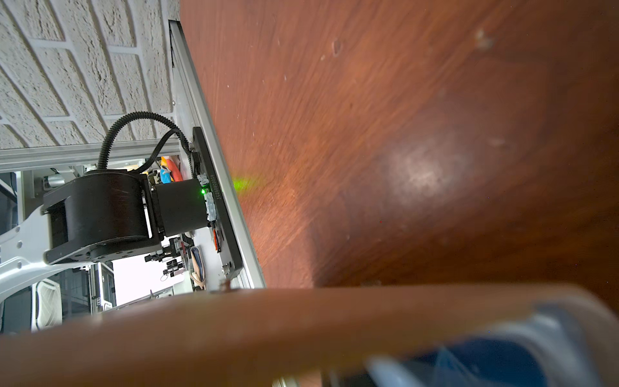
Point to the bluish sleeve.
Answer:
(485, 355)

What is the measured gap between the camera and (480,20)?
4.5 centimetres

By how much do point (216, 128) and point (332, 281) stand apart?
0.669ft

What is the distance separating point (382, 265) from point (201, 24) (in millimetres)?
267

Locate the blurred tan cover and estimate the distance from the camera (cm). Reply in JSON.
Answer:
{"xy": [268, 328], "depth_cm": 7.5}

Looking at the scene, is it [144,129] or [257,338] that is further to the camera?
[144,129]

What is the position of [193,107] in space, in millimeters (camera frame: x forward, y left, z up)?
(338, 160, 118)

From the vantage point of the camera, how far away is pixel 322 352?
0.230ft

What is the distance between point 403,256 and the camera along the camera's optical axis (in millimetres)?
70

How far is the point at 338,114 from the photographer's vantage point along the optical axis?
0.084 m

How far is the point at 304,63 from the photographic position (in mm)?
95

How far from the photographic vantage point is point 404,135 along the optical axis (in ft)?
0.207

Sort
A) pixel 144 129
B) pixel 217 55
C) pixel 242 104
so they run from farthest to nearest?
pixel 144 129, pixel 217 55, pixel 242 104

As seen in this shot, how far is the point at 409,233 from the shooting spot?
2.63 inches

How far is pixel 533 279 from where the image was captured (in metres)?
0.045

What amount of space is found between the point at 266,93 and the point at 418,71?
92 mm

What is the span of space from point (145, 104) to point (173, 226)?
1.192ft

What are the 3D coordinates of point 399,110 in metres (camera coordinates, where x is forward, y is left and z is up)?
(0.063, -0.030, 0.021)

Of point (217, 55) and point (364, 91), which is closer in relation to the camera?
point (364, 91)
